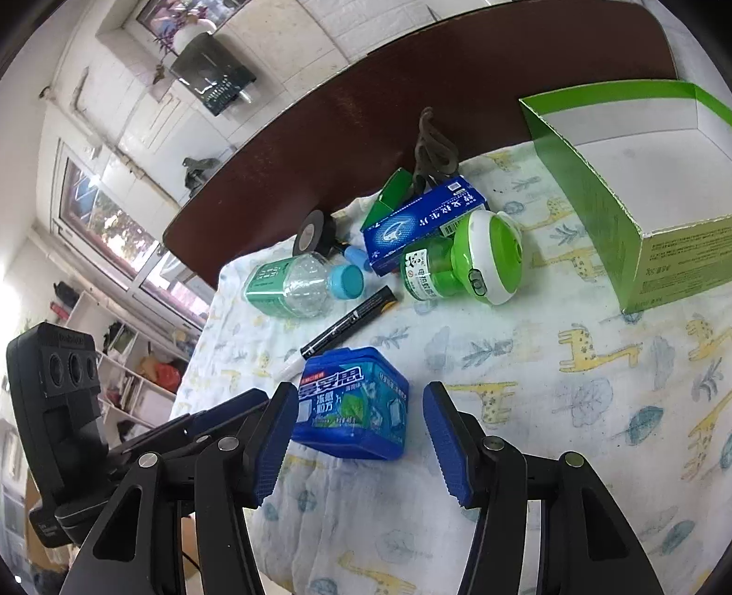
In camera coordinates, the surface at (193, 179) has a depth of 79.0 centimetres.
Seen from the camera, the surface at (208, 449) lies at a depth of 6.7 centimetres.
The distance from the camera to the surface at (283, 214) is 36.9 centimetres.
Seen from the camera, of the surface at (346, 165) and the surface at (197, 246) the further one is the surface at (197, 246).
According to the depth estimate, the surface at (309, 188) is 33.1 centimetres from the camera.
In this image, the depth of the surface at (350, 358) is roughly 15.2 centimetres.
